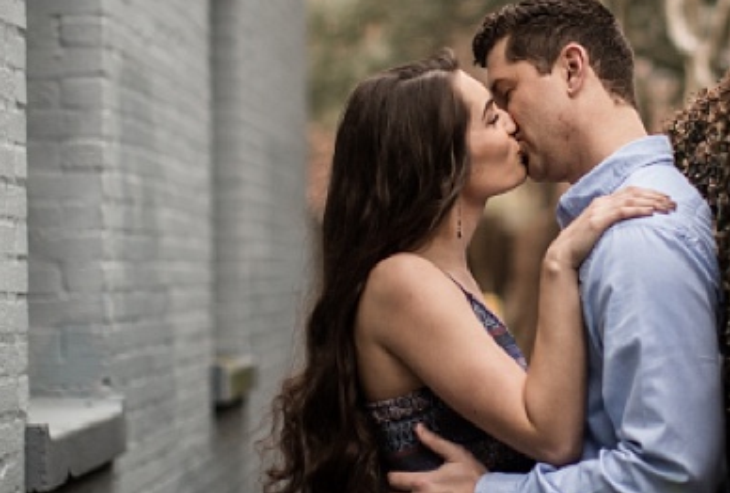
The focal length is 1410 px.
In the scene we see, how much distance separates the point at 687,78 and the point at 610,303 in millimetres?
8023

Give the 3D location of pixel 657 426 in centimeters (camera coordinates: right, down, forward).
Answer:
(51, 31, 246)

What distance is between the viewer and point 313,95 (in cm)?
1983

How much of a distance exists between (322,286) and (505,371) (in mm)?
576

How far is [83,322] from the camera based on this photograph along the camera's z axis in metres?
4.41

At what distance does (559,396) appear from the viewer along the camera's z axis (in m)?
2.70

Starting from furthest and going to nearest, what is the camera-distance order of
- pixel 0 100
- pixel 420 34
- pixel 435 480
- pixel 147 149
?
pixel 420 34
pixel 147 149
pixel 0 100
pixel 435 480

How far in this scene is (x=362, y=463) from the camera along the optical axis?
121 inches

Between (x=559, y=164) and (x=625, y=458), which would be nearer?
(x=625, y=458)

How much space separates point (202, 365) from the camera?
5959mm

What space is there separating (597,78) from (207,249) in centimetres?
315

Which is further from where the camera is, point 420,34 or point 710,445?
point 420,34

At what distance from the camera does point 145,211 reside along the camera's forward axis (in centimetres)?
493

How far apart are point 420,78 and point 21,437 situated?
4.67 feet

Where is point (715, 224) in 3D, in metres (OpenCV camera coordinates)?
(0.67, -0.04, 2.68)

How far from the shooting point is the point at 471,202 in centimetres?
328

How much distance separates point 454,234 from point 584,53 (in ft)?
1.65

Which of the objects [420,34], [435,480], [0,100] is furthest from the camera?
[420,34]

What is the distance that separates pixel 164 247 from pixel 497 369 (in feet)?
8.39

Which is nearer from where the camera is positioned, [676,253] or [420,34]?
[676,253]

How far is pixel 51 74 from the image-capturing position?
442cm

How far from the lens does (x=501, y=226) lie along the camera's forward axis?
20.9 m

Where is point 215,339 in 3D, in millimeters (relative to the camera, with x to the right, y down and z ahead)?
(-736, 458, 7008)
